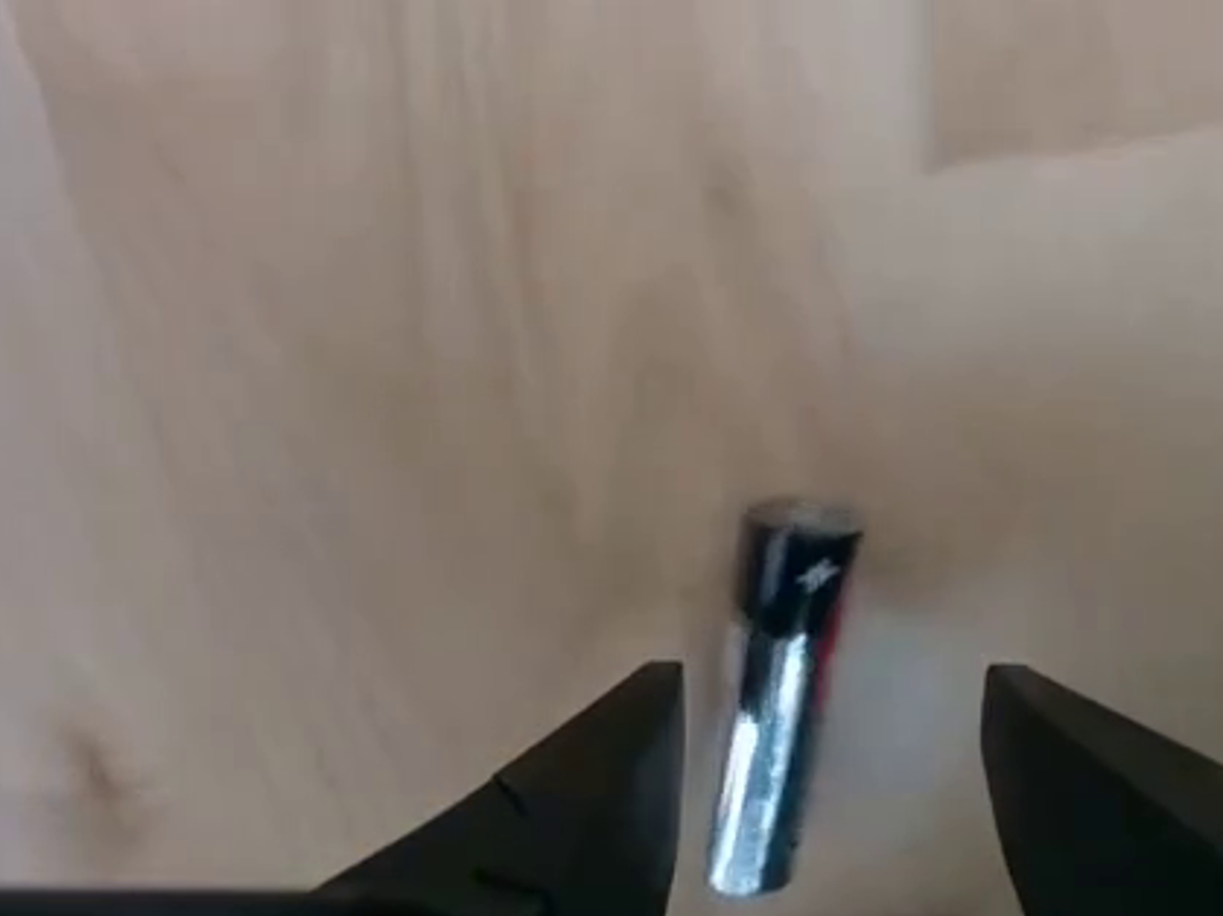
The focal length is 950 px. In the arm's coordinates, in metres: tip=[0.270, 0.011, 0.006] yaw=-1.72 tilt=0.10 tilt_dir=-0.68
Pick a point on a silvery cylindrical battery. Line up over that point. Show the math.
Silvery cylindrical battery: pixel (774, 704)
Going straight down, the gripper lands at: (833, 659)
Gap right in the image ≈ -0.007 m
Gap up in the image ≈ -0.006 m
Image right, in the arm's axes = (cos(yaw), sin(yaw)) = (cos(-1.72), sin(-1.72)) = (-0.149, -0.989)
Image up, in the arm's axes = (-sin(yaw), cos(yaw)) = (0.989, -0.149)
Move = gap right × image right + gap up × image up = -0.007 × (-0.149, -0.989) + (-0.006) × (0.989, -0.149) = (-0.005, 0.008) m
New position = tip + move = (0.270, 0.011) + (-0.005, 0.008) = (0.265, 0.019) m
Length of the move = √((-0.005)² + 0.008²) = 0.009 m
Lined up before the move (within 0.02 m)? 0.009 < 0.02, so yes
